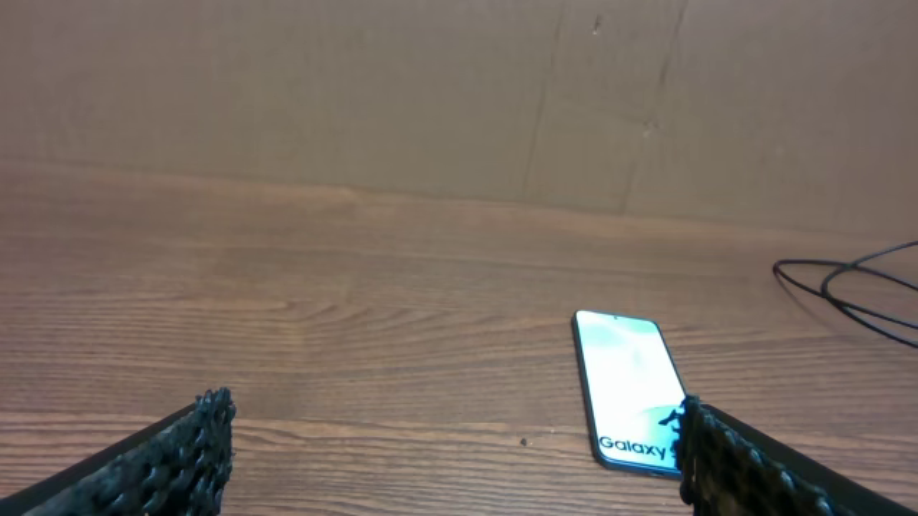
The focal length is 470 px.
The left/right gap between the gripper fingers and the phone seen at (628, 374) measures 13cm to the right.
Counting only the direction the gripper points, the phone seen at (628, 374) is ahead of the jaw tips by 21cm.
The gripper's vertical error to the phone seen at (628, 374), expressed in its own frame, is 16cm down.
